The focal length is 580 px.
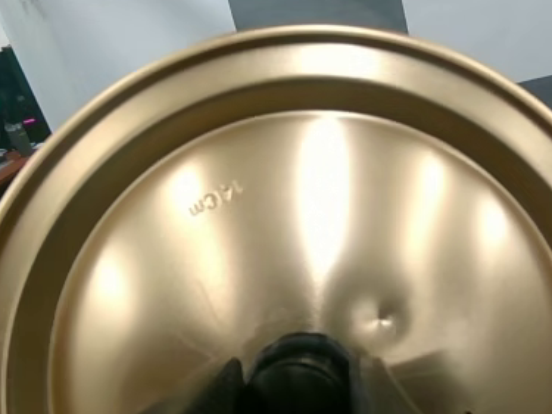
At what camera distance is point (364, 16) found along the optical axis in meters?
0.54

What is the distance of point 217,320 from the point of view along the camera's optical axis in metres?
0.15

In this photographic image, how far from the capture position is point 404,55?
0.476 ft

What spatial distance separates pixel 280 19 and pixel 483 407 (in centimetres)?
47.7

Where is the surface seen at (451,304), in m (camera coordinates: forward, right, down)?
(0.139, 0.044, 0.024)

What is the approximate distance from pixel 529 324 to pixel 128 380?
10.3 centimetres

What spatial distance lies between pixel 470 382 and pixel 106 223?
10.3 cm

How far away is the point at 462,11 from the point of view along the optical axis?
51.6 cm

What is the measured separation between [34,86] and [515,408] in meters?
0.57

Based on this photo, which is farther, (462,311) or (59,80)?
(59,80)

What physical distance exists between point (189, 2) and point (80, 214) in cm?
45.4

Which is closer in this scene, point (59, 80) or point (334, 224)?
point (334, 224)

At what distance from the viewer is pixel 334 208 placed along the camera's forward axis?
0.15 metres

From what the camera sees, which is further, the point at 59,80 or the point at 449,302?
the point at 59,80

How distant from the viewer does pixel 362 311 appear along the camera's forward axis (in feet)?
0.47

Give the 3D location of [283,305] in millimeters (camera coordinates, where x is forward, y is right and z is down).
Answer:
(144, 2, 25)

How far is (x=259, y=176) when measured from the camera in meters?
0.15

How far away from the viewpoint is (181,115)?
0.505ft

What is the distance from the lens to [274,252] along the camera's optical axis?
0.482ft

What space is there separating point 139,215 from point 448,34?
44.8 cm

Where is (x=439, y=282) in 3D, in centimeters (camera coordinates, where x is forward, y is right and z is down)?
(14.0, 4.1, 1.9)
